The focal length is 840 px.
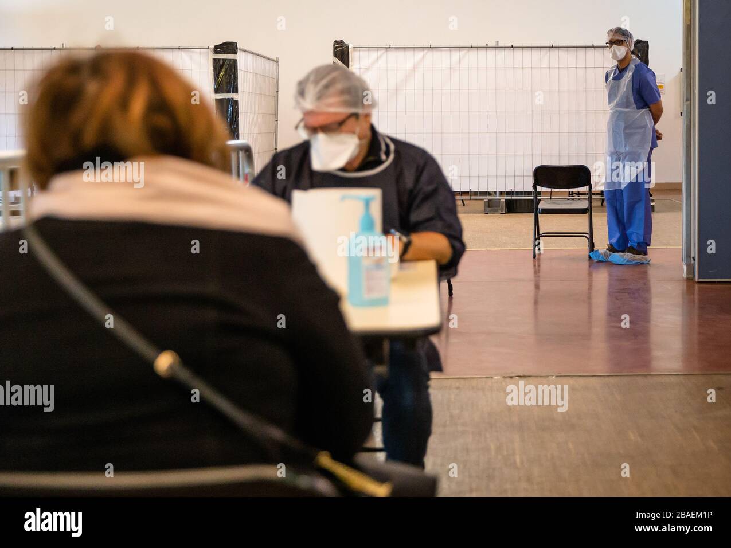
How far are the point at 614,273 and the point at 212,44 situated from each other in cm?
725

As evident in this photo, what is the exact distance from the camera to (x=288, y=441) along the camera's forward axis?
1051 millimetres

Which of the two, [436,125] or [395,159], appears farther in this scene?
[436,125]

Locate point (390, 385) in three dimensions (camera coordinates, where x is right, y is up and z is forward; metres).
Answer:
(0.07, -0.31, 2.34)

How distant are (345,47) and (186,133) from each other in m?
8.37

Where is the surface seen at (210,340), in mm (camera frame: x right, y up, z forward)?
(-180, -77, 985)

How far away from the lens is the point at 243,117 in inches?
352

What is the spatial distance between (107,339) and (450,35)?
10829 mm

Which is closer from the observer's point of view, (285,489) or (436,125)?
(285,489)

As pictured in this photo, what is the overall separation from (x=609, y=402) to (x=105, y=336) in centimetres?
266

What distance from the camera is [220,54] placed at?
784 centimetres

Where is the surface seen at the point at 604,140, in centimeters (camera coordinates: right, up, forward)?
(268, 150, 948)

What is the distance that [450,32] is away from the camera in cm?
1120

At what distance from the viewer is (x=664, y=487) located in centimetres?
252

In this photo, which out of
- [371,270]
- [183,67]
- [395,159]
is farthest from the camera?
[183,67]

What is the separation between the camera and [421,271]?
208cm

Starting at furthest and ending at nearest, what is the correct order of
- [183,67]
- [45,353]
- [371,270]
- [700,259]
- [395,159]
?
[183,67] → [700,259] → [395,159] → [371,270] → [45,353]

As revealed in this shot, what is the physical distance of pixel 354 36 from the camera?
443 inches

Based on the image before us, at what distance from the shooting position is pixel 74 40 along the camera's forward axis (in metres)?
1.10

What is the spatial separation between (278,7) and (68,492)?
434 inches

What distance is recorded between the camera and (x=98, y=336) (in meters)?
0.96

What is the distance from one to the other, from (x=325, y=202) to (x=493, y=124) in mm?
8191
